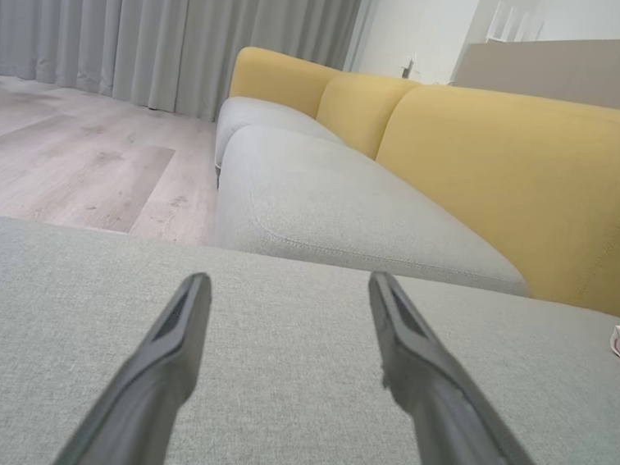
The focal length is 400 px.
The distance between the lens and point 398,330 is 8.1 centimetres.
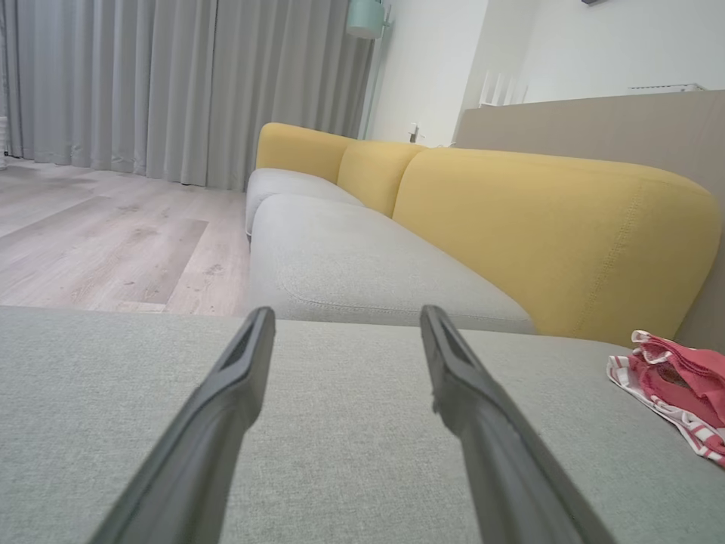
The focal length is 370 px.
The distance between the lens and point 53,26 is 268.9 centimetres.
